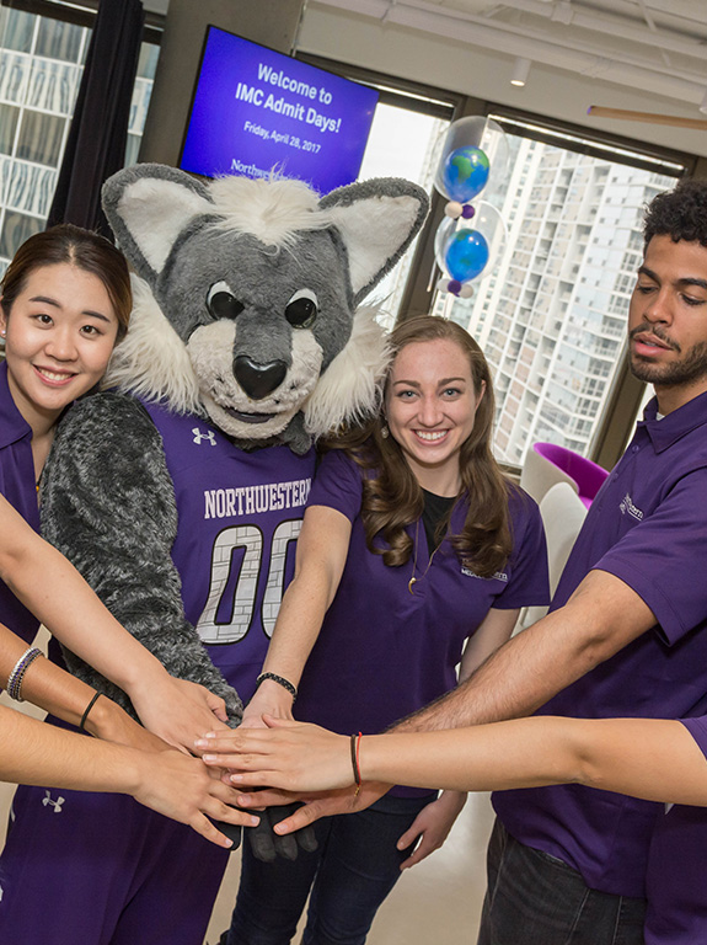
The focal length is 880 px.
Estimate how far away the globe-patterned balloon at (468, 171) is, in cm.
522.7
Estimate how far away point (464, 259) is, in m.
5.434
